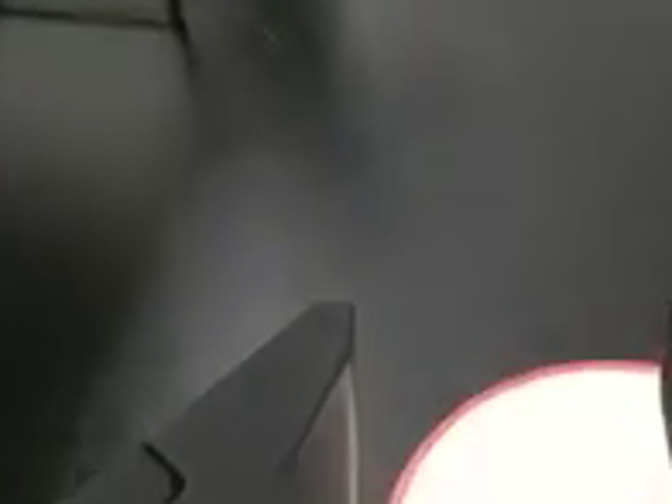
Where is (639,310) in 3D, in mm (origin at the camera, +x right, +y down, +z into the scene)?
(99, 19, 357)

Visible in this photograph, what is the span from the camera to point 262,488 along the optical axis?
7.0 centimetres

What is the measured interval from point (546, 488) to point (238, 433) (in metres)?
0.133

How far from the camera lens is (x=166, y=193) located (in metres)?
0.421

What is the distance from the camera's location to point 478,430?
207 mm

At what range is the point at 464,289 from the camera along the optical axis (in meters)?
0.373

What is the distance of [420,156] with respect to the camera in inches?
16.50

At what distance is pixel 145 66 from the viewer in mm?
474

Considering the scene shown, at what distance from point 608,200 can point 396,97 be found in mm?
100

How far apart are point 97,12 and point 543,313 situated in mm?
261

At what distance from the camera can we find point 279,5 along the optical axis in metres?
0.497

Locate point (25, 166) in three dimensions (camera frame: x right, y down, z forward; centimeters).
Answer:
(-12.0, -3.4, 44.0)

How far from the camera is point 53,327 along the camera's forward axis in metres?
0.382

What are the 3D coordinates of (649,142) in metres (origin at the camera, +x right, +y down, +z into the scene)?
(0.119, -0.042, 0.411)

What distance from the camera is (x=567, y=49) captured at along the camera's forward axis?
1.489 ft
